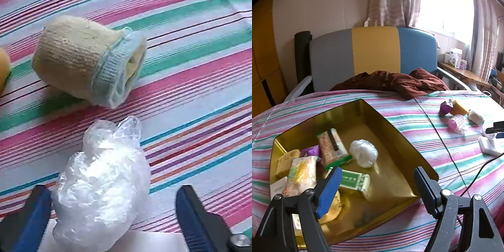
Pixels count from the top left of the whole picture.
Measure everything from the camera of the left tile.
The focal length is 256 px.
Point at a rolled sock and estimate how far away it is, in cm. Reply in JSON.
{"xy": [85, 58], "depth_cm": 14.7}
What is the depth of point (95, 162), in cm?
11.6
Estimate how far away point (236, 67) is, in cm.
17.4
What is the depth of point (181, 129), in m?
0.16
